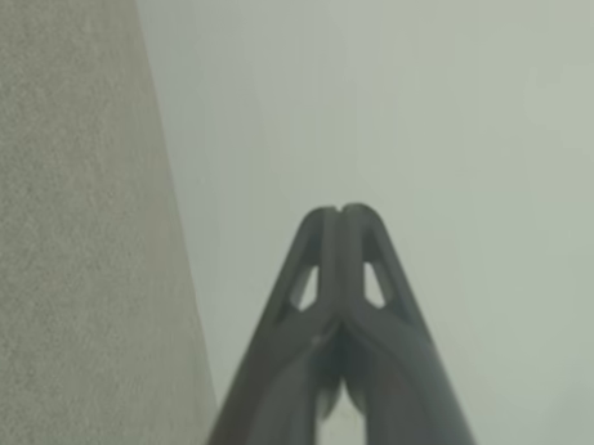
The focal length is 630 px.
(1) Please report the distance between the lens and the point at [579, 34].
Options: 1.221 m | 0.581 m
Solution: 0.581 m
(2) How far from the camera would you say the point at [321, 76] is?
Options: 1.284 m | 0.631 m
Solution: 0.631 m
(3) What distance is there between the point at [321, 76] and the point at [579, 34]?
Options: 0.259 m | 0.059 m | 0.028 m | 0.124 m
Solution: 0.259 m
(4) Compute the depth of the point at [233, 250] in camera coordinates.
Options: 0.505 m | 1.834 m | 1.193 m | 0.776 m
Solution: 0.776 m
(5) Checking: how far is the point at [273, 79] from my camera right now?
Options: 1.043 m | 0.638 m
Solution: 0.638 m
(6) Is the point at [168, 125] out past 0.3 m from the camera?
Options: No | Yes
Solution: Yes
